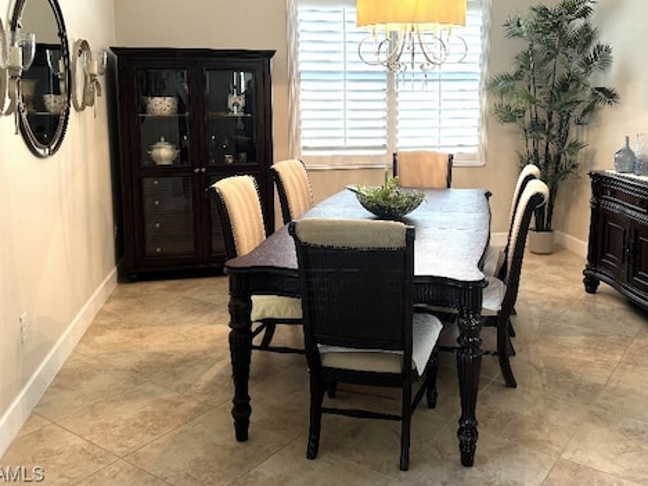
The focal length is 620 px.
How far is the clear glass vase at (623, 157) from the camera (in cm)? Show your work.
Endpoints: (626, 135), (626, 173)
Actual size ≈ 26.8 cm
Apparent size = 173 - 135 = 38 px
Distance = focal length · actual size / apparent size = 620 · 26.8 / 38 = 437.3 cm
